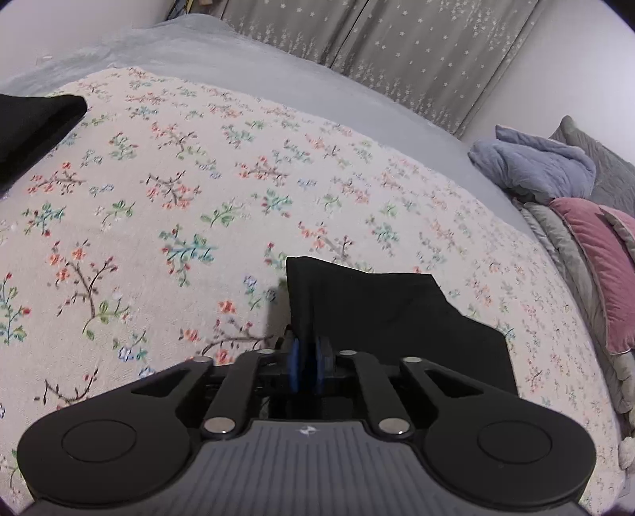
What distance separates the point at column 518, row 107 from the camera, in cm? 154.3 centimetres
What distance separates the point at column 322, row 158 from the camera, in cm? 37.0 centimetres
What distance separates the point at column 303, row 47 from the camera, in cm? 165.7 centimetres
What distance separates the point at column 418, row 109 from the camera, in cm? 199.8 centimetres
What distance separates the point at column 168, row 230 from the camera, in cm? 20.4 centimetres
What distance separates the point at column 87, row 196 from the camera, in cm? 18.5 centimetres
